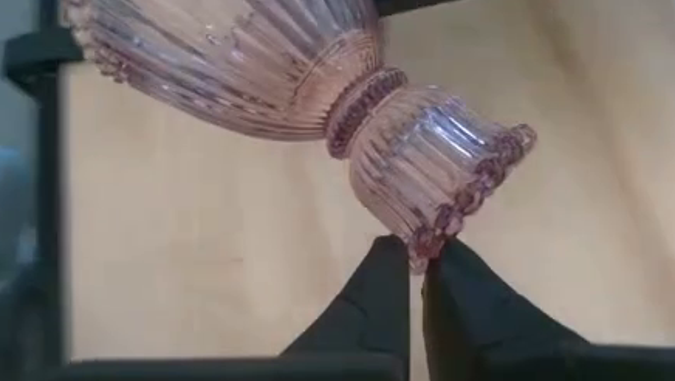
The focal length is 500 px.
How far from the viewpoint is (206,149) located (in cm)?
31.2

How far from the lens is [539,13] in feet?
1.050

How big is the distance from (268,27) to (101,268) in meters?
0.237

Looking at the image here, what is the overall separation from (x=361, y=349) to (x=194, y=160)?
26.9 centimetres

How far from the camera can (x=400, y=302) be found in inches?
2.81

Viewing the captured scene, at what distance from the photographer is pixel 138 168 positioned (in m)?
0.313

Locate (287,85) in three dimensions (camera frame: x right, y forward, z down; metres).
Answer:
(-0.011, 0.108, -0.023)

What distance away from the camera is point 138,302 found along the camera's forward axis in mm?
284

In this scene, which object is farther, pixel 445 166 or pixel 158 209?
pixel 158 209

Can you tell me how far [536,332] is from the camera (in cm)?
6.3

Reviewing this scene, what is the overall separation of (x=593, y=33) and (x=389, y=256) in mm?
294

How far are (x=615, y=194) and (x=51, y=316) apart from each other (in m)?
0.323

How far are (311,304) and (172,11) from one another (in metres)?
0.198

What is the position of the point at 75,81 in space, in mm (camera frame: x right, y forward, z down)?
(-176, 342, -74)

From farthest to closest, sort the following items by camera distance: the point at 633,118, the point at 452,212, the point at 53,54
the point at 53,54 → the point at 633,118 → the point at 452,212

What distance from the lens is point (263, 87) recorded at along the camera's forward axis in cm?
10.9

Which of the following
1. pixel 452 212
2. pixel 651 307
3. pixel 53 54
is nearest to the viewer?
pixel 452 212

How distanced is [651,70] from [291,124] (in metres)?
0.284

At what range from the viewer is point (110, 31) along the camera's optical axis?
10.8 cm

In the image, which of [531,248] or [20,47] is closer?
[531,248]

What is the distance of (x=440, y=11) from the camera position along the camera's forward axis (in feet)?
1.085

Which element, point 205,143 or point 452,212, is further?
point 205,143

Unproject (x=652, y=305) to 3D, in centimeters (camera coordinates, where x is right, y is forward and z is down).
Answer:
(16.5, 25.4, 6.0)
